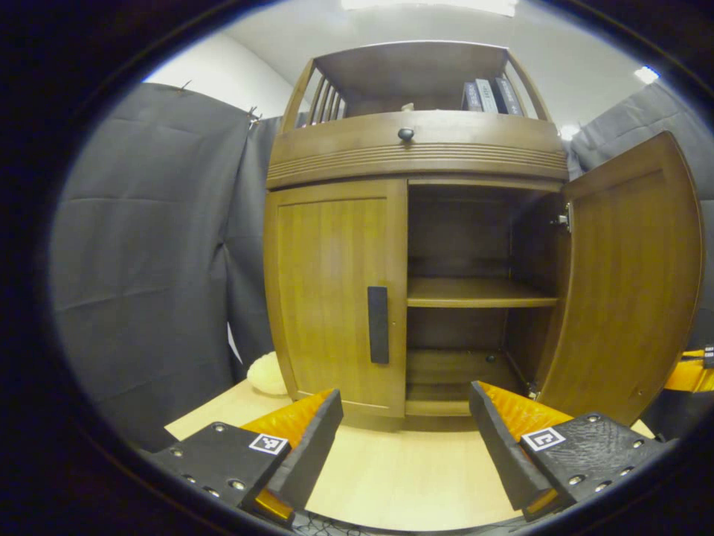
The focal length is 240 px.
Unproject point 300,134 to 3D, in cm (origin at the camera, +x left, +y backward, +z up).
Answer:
(13.3, -42.1, 31.5)

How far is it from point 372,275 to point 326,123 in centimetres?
36.1

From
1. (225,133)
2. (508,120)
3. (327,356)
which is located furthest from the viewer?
(225,133)

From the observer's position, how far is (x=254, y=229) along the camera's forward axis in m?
1.12

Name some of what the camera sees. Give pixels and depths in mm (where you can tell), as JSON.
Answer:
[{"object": "pale wooden desk", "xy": [401, 476]}, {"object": "shoe cabinet", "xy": [416, 149], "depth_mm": 356}]

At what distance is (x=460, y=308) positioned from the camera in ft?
2.35

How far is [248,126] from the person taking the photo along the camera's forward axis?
1124mm

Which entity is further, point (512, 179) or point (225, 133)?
point (225, 133)

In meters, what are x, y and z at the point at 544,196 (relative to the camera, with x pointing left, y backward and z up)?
(-0.363, -0.343, 0.166)

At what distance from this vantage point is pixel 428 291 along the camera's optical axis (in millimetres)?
462

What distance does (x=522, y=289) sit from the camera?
420 millimetres

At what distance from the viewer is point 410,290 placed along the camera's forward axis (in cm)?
47.4

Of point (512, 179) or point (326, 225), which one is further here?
point (326, 225)

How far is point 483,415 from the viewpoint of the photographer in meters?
0.10

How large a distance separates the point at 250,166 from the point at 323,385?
1.26 meters

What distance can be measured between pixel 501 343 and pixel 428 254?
1.433 feet

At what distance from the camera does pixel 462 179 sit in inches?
13.59
